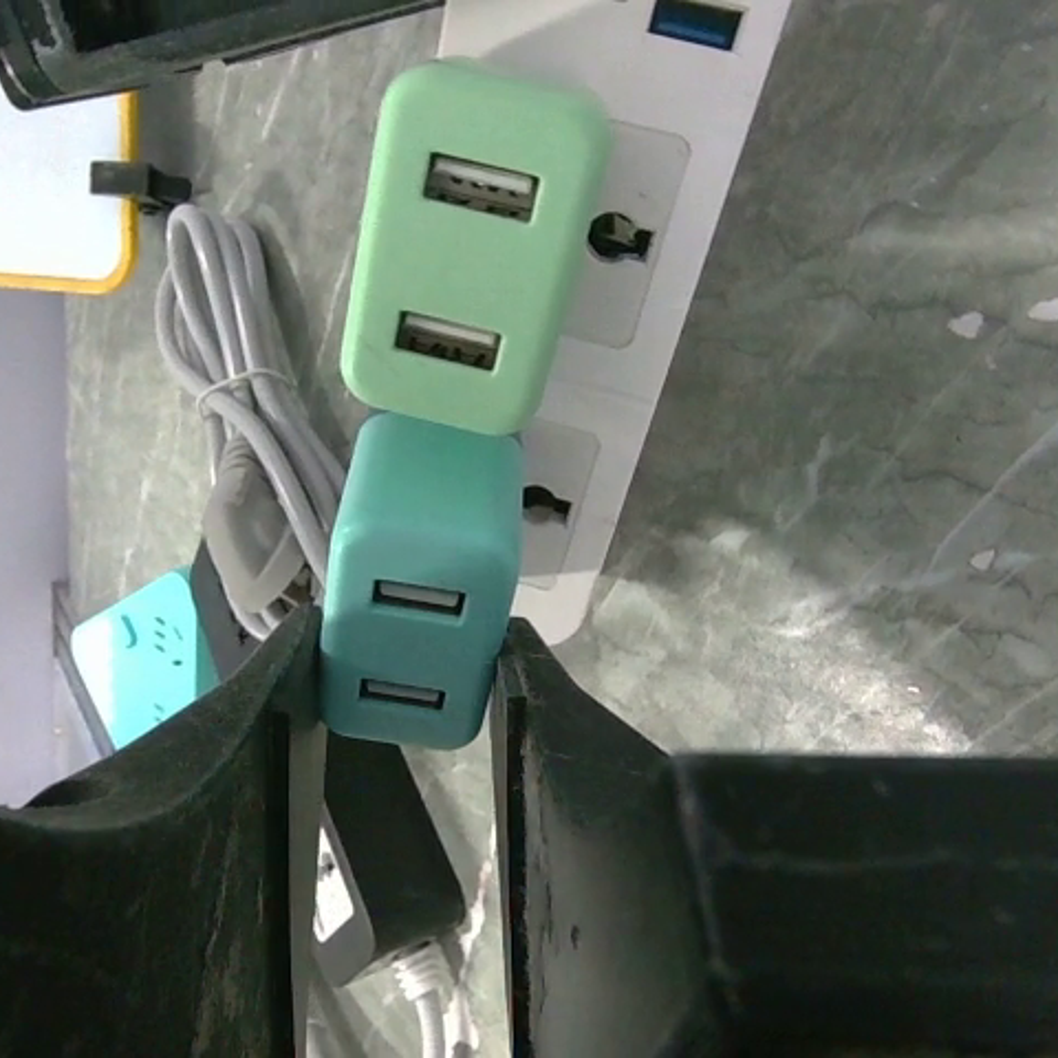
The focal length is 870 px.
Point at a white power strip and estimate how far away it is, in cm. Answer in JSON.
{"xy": [682, 98], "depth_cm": 12.1}
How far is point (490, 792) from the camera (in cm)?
23.9
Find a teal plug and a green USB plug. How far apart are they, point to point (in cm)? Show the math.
Teal plug: pixel (426, 541), depth ≈ 11.5 cm
Green USB plug: pixel (490, 159), depth ≈ 10.7 cm
Difference across the image ≈ 4.8 cm
Depth difference = 11.5 - 10.7 = 0.8 cm
Distance = √(difference across the image² + depth difference²) = √(4.8² + 0.8²) = 4.9 cm
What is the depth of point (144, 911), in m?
0.06
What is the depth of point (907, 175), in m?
0.13
